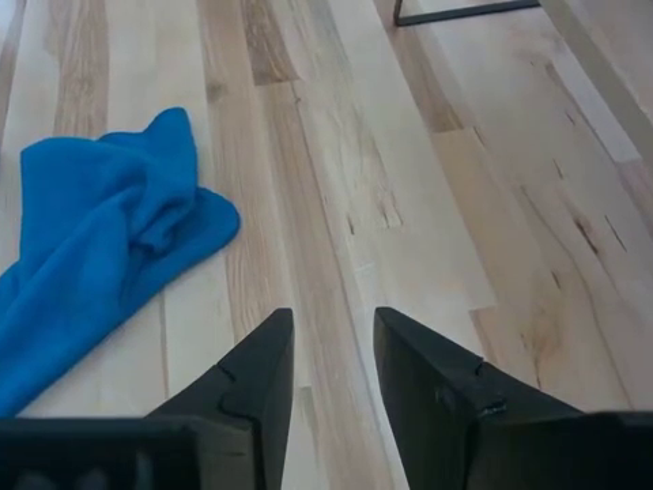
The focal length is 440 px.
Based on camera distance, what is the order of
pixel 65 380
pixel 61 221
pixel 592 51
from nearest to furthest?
pixel 592 51
pixel 65 380
pixel 61 221

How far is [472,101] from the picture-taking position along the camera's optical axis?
390 millimetres

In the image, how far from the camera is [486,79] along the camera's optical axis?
0.403m

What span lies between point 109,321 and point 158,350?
3.6 centimetres

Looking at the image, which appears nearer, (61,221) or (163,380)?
(163,380)

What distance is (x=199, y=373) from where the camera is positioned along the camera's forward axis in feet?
0.900

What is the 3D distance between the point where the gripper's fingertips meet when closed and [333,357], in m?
0.182

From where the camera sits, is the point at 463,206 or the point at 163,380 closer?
the point at 163,380

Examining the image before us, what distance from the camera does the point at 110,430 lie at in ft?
0.112

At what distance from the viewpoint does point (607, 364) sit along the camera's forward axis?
288 millimetres

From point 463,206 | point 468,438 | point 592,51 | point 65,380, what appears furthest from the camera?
point 463,206

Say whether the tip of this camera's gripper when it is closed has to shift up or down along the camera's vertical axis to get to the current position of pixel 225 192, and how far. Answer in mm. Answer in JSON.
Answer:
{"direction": "up", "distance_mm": 60}

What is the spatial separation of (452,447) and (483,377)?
0.038ft

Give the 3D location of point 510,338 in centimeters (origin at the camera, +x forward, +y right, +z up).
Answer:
(29.4, 11.8, -6.0)

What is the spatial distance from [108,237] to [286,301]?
5.00 inches

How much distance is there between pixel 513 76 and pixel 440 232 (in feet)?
0.590

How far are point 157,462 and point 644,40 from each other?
253 mm

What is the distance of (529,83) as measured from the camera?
401mm

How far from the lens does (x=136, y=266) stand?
0.289m

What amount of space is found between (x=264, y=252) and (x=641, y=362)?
0.824 feet

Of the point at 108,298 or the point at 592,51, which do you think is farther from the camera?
the point at 108,298

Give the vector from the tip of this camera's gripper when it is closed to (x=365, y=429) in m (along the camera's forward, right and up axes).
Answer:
(0.155, 0.021, -0.090)

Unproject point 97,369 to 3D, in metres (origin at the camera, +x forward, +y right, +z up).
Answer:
(0.272, -0.147, -0.080)

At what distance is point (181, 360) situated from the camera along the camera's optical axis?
0.278 meters

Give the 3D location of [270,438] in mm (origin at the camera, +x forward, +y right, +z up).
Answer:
(67, -9, -30)

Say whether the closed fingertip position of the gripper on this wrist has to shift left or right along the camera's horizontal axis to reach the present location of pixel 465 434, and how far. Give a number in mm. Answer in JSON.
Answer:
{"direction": "right", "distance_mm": 18}

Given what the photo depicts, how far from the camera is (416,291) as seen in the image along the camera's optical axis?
0.306 m
